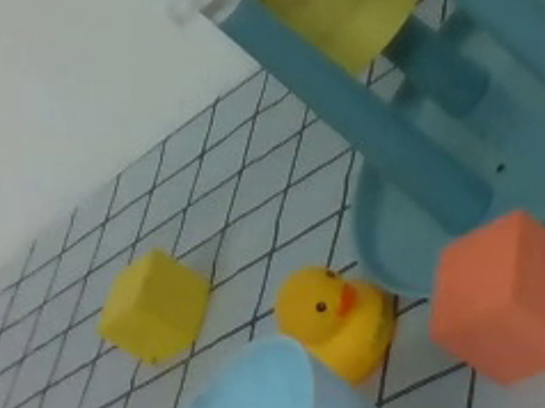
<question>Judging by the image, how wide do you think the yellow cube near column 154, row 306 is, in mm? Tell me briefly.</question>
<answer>Best guess: 43 mm.</answer>
